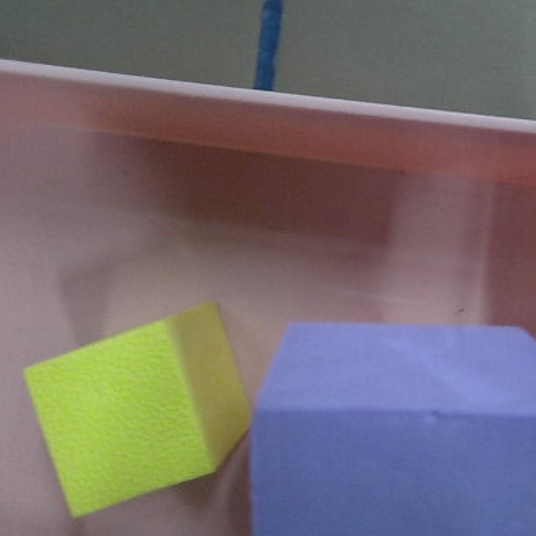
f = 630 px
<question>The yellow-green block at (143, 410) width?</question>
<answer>Something like 0.082 m.</answer>
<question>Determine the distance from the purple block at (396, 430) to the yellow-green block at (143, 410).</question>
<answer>Around 0.169 m.</answer>
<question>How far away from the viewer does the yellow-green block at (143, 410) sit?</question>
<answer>Approximately 0.242 m.</answer>
